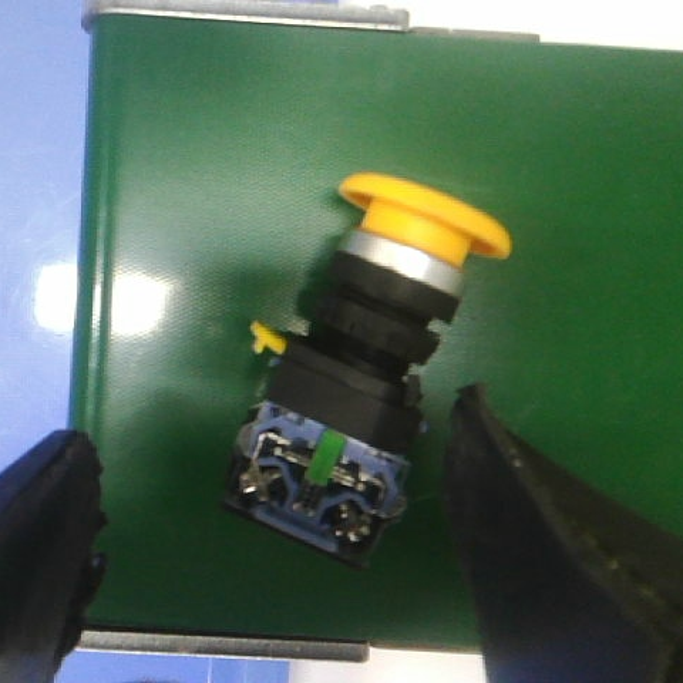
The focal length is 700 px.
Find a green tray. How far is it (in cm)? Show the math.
Location: (228, 128)
Edge pixels: (389, 644), (421, 36)
Span in the image = sqrt((421 - 389)^2 + (644 - 36)^2) = 609 px
Physical span ≈ 15.2 cm
Distance = focal length * physical span / span in the image = 700 * 15.2 / 609 = 17.5 cm
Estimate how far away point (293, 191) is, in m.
0.175
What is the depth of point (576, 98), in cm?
17.6
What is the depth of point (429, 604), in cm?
17.4
